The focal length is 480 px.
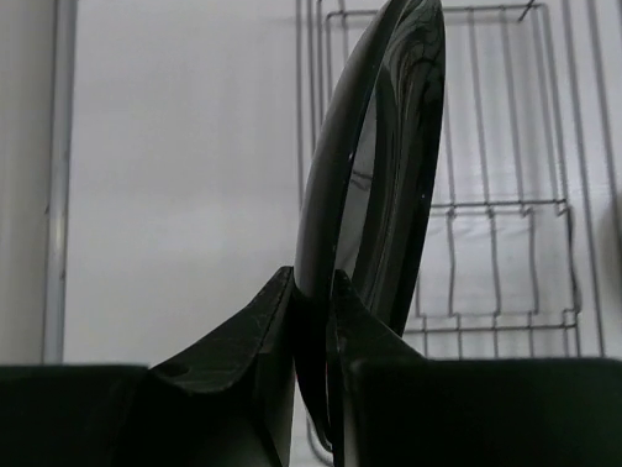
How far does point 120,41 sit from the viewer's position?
1.606 feet

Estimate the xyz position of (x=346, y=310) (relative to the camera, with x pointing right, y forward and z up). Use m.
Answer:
(0.008, 0.106, -0.017)

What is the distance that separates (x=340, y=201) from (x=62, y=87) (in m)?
0.490

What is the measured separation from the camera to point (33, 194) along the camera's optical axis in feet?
1.596

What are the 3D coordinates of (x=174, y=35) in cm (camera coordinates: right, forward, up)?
(-13.7, 48.6, 20.0)

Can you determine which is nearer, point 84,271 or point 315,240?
point 315,240

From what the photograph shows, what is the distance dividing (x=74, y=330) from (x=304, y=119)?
0.291 meters

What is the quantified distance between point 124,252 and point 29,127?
16.7 centimetres

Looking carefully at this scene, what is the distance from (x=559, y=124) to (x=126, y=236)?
0.426 meters

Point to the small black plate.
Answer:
(381,132)

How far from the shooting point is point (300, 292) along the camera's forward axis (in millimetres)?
119

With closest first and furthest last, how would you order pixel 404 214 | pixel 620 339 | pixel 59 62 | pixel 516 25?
pixel 404 214 → pixel 620 339 → pixel 516 25 → pixel 59 62

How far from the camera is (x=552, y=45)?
1.506 ft

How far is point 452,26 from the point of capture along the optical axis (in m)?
0.469

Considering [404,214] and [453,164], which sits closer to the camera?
[404,214]

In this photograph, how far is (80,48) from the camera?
492 mm

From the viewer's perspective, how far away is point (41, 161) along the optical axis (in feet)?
1.620

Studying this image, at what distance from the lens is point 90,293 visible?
1.501 ft
